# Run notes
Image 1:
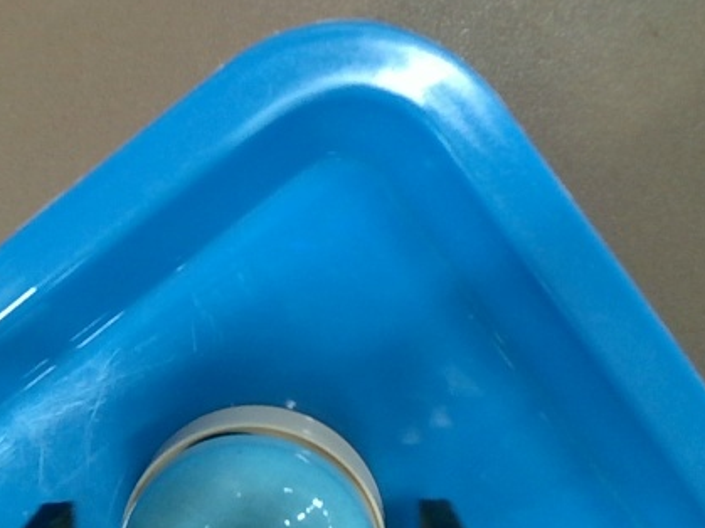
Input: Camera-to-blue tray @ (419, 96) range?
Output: About 128 mm.
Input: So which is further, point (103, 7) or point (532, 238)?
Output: Point (103, 7).
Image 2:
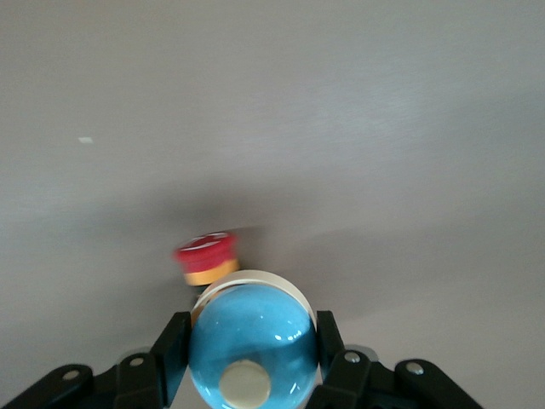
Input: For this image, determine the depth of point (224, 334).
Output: About 134 mm.
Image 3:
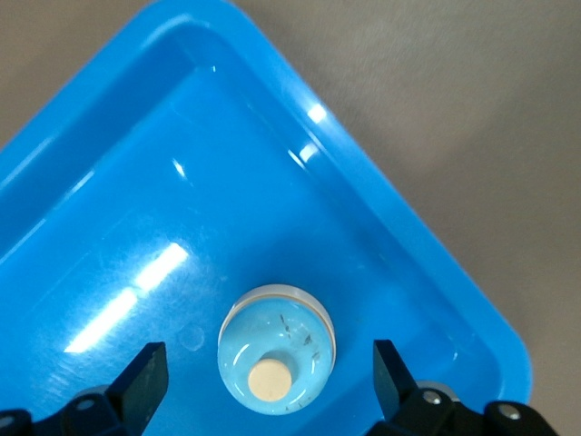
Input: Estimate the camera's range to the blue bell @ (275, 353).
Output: About 169 mm.
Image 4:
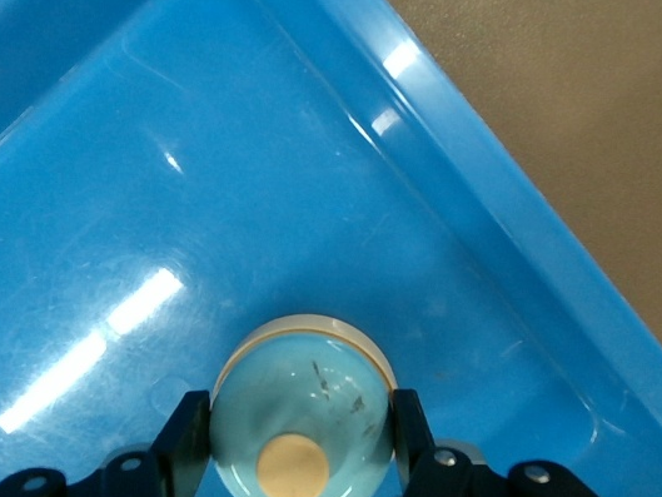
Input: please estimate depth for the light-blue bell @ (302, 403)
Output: About 139 mm.
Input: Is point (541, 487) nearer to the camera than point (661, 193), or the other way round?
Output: Point (541, 487).
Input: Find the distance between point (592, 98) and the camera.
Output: About 162 mm.
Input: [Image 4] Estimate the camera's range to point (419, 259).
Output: About 169 mm.
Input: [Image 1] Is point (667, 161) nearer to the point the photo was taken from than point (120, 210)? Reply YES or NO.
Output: NO.
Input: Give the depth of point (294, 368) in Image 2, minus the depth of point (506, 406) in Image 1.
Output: -30 mm.
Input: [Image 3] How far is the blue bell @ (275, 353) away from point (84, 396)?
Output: About 84 mm.
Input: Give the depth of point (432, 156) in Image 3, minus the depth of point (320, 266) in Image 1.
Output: 32 mm.
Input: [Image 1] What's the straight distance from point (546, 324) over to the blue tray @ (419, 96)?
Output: About 54 mm.
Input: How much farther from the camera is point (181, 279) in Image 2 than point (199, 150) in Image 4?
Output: 67 mm.
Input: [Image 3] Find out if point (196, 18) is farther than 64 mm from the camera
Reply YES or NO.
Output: YES.
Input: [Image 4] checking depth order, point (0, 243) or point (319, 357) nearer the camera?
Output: Point (319, 357).
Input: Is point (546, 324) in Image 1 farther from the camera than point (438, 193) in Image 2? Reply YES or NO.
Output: NO.
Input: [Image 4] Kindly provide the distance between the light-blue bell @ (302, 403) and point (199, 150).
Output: About 91 mm.
